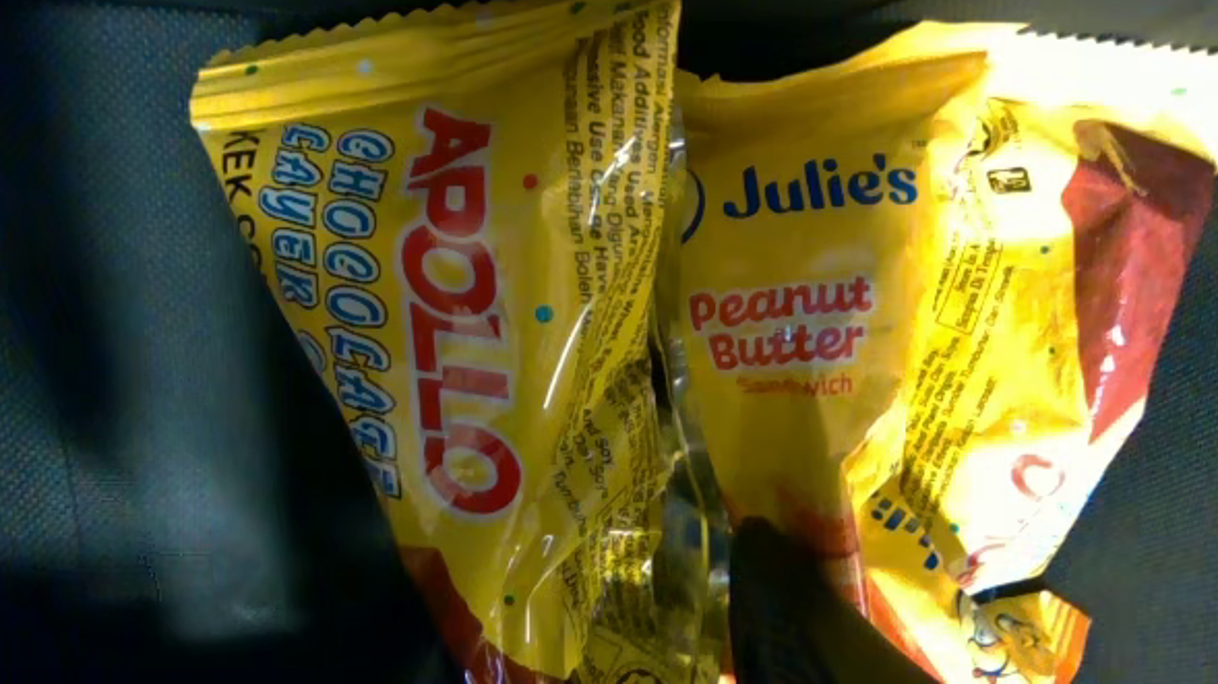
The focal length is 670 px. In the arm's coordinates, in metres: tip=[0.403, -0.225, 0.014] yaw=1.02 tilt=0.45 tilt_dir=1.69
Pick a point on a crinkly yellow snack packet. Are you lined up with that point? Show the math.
Crinkly yellow snack packet: at (950, 189)
Where the gripper would land: (606, 550)
Gap right in the image: about 0.040 m
Gap up in the image: about 0.052 m
Image right, in the arm's axes = (cos(yaw), sin(yaw)) = (cos(1.02), sin(1.02)) = (0.523, 0.852)
Image up, in the arm's axes = (-sin(yaw), cos(yaw)) = (-0.852, 0.523)
Move = gap right * image right + gap up * image up = 0.040 * (0.523, 0.852) + 0.052 * (-0.852, 0.523) = (-0.023, 0.061) m
Target = tip + move = (0.403, -0.225) + (-0.023, 0.061) = (0.380, -0.164) m
Distance to move = sqrt((-0.023)^2 + 0.061^2) = 0.065 m
Lined up (within 0.02 m)? 0.065 >= 0.02, so no
